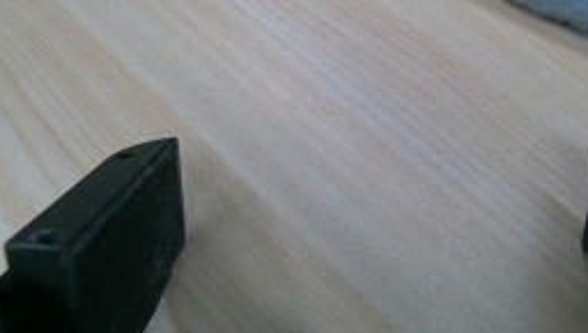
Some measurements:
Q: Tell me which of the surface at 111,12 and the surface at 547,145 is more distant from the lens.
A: surface at 111,12
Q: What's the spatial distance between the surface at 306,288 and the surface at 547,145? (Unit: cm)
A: 6.2
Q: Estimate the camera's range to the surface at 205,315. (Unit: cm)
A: 10.1
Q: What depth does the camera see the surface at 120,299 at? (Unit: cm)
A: 7.3
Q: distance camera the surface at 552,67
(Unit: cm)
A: 11.7
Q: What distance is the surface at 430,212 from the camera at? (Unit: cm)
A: 10.5
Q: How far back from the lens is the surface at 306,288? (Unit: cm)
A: 10.1
